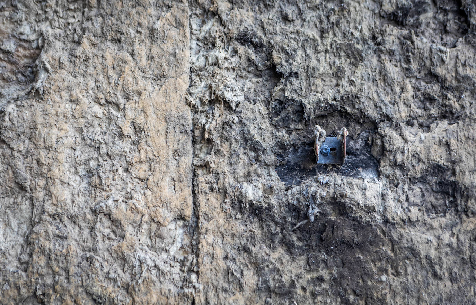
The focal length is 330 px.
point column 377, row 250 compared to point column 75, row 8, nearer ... point column 377, row 250
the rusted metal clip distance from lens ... 67.3 cm
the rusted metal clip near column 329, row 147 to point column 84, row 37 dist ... 56.7 cm
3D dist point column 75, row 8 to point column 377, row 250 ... 80.6 cm
